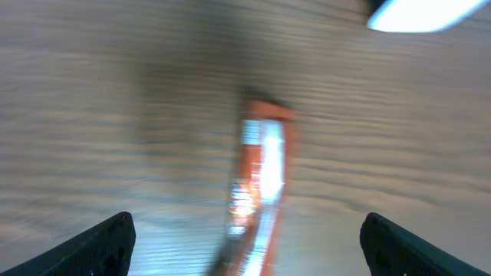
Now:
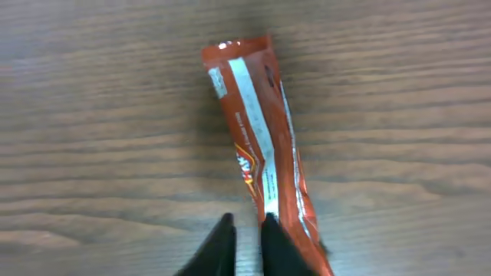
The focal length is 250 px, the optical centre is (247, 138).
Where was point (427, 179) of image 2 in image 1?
[348, 198]
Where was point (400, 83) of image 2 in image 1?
[340, 128]
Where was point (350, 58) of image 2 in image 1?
[310, 104]
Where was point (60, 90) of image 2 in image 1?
[53, 86]
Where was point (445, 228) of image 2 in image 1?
[354, 233]
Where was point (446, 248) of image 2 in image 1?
[353, 246]
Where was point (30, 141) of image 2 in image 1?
[12, 131]
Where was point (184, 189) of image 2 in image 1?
[169, 192]
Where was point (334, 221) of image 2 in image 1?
[284, 224]
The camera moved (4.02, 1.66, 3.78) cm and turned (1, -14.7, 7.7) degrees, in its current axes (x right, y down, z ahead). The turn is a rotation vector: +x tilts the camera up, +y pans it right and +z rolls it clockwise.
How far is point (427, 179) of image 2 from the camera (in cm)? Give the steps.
Same point in image 1: (348, 198)
Lens distortion: small
Without the rotation = (348, 198) rotated by (-1, 14.7, -7.7) degrees = (443, 192)
Disparity in x = 443 - 427 = 16 px
Pixels from centre = 443 - 247 = 196 px
Depth = (focal length * move right - pixels from centre * move ahead) / disparity = (250 * 4.02 - 196 * 3.78) / 16 = (1005 - 740.88) / 16 = 264.12 / 16 = 16.5 cm
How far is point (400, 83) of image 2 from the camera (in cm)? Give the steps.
Same point in image 1: (340, 128)
Lens distortion: small
Without the rotation = (340, 128) rotated by (-1, 14.7, -7.7) degrees = (420, 112)
Disparity in y = 112 - 83 = 29 px
Pixels from centre = 112 - 138 = -26 px
Depth = (focal length * move down - pixels from centre * move ahead) / disparity = (250 * 1.66 - (-26) * 3.78) / 29 = (415 - (-98.28)) / 29 = 513.28 / 29 = 17.7 cm
